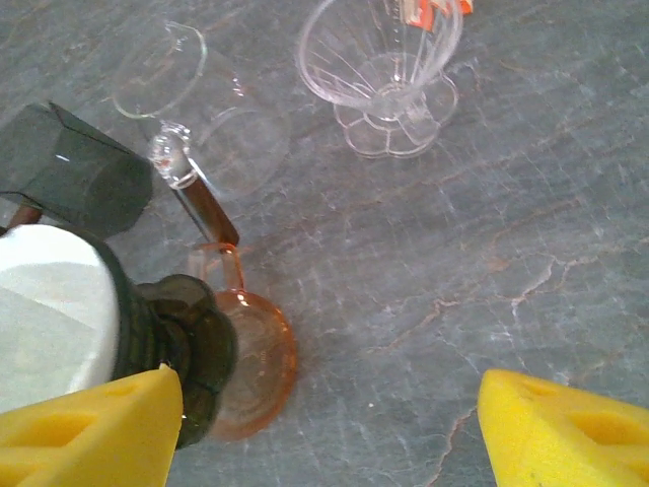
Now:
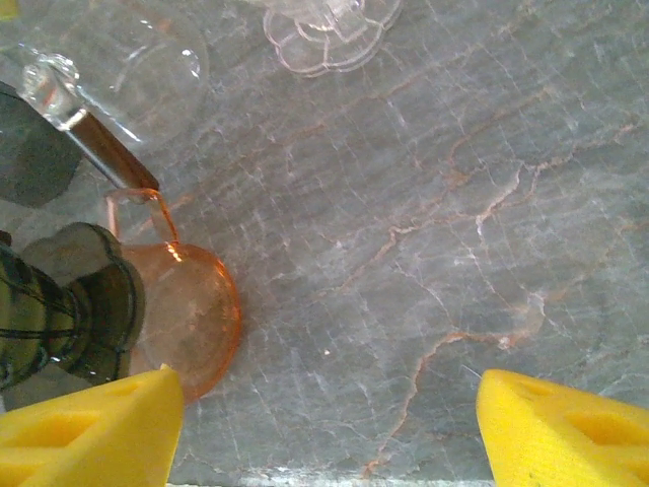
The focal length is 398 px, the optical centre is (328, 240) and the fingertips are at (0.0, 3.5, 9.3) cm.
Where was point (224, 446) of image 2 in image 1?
[267, 482]
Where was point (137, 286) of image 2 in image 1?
[231, 334]
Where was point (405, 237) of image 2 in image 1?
[448, 310]
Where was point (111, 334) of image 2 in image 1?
[205, 374]
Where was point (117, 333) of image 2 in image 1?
[212, 374]
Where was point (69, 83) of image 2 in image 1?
[185, 148]
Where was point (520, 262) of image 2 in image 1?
[549, 344]
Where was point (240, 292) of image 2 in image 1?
[293, 341]
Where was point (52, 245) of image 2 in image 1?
[155, 290]
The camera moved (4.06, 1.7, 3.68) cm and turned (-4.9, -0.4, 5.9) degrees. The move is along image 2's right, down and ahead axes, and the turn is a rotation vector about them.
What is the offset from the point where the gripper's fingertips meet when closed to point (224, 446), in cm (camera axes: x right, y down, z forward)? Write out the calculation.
In image 1: (267, 482)
Lens distortion: small
Without the rotation = (267, 482) rotated by (4.9, 0.4, -5.9) degrees = (295, 442)
Shift in x = 295 - 224 = 71 px
Pixels from centre = 295 - 328 = -33 px
Depth = (focal length * move right - pixels from centre * move ahead) / shift = (398 * 4.06 - (-33) * 3.68) / 71 = (1615.88 - (-121.44)) / 71 = 1737.32 / 71 = 24.5 cm
Right of the camera ~ -6.5 cm
Down from the camera ~ 12.9 cm
From the fingertips = (right, down, depth) - fingertips = (-6.5, 12.9, 24.5) - (0.0, 3.5, 9.3) = (-6.5, 9.4, 15.2) cm
Between the fingers? no
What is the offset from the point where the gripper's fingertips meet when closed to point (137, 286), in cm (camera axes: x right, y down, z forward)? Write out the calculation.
In image 1: (231, 334)
Lens distortion: small
Without the rotation = (231, 334) rotated by (4.9, 0.4, -5.9) degrees = (244, 308)
Shift in x = 244 - 137 = 107 px
Pixels from centre = 244 - 328 = -84 px
Depth = (focal length * move right - pixels from centre * move ahead) / shift = (398 * 4.06 - (-84) * 3.68) / 107 = (1615.88 - (-309.12)) / 107 = 1925 / 107 = 18.0 cm
Right of the camera = (x - centre x) * depth / focal length = (137 - 328) * 18.0 / 398 = -8.6 cm
Down from the camera = (y - centre y) * depth / focal length = (286 - 240) * 18.0 / 398 = 2.1 cm
From the fingertips = (right, down, depth) - fingertips = (-8.6, 2.1, 18.0) - (0.0, 3.5, 9.3) = (-8.6, -1.4, 8.7) cm
Between the fingers? no
